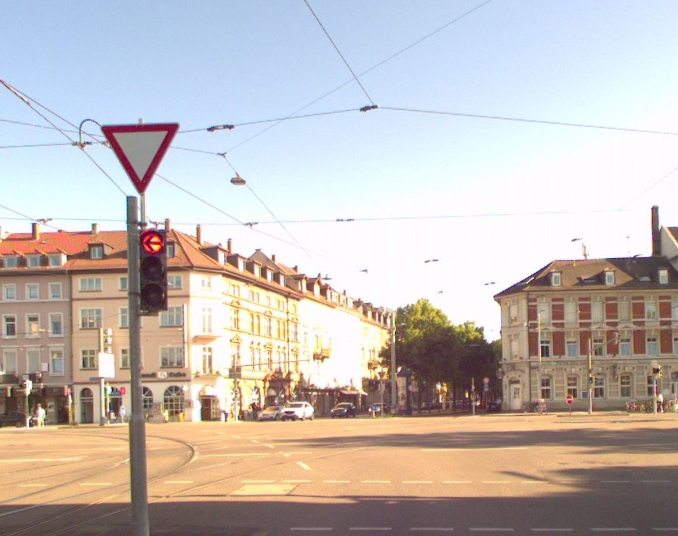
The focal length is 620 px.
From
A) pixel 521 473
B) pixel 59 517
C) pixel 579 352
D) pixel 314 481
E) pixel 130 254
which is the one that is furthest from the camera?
pixel 579 352

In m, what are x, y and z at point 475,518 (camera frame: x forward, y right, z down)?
(7.07, 1.69, 3.00)

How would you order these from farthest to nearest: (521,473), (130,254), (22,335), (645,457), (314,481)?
(22,335), (645,457), (521,473), (314,481), (130,254)

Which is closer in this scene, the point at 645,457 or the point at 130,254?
the point at 130,254

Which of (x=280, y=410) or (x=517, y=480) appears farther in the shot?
(x=280, y=410)

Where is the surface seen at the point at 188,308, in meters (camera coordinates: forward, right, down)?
(59.47, -13.89, 3.97)

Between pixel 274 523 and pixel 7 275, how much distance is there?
204 feet

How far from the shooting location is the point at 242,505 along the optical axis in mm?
7973

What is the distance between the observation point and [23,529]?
22.6ft

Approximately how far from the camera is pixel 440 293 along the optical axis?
23.8 metres

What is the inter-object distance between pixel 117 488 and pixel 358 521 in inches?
198

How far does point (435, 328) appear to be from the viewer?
67984mm

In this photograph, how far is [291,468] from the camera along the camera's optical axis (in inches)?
479

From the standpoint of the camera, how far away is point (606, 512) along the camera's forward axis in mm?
7275

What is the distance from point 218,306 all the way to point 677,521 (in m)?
56.2

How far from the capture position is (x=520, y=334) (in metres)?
56.9

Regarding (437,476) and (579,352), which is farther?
(579,352)

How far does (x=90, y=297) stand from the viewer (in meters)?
60.5

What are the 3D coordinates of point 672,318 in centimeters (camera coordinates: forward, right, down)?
(5562, 3099, 453)

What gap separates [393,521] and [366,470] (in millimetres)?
4799

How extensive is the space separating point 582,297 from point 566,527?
54.2 meters

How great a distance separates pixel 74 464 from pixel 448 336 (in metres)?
57.2

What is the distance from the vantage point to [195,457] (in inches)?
607
